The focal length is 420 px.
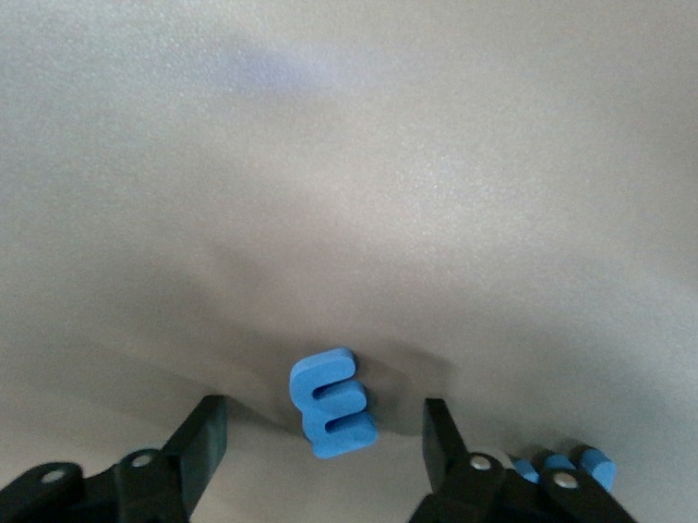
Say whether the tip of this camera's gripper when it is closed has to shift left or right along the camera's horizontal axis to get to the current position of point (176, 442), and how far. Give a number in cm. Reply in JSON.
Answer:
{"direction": "left", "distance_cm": 4.0}

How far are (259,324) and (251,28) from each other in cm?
9.1

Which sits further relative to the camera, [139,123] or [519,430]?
[519,430]

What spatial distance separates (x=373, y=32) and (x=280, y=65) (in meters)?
0.029

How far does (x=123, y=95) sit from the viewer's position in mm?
121

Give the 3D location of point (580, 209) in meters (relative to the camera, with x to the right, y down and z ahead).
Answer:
(0.077, -0.019, 0.142)

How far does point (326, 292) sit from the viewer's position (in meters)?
0.142

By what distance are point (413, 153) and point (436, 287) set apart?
0.045m

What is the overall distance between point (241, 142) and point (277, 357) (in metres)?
0.072

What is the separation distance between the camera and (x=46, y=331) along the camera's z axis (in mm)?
138

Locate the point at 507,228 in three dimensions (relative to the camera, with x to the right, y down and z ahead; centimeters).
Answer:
(5.2, -1.3, 14.1)

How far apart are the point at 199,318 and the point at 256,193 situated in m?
0.046

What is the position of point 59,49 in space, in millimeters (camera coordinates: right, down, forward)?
(-82, -61, 117)

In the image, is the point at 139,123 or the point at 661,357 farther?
the point at 661,357

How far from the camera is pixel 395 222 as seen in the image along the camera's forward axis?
0.138 m

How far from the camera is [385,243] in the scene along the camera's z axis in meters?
0.139

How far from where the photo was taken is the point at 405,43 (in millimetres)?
124

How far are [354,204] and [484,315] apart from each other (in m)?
0.061

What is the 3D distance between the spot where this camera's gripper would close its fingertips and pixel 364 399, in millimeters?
29

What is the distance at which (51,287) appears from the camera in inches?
5.27

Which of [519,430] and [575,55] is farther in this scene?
[519,430]

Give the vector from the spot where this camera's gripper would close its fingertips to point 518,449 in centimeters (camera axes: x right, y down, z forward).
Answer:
(7.6, 1.0, 0.1)

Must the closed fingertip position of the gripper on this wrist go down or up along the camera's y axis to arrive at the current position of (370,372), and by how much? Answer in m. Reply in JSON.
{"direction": "up", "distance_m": 0.024}

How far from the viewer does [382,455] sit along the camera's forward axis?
161 millimetres

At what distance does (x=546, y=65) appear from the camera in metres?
0.129
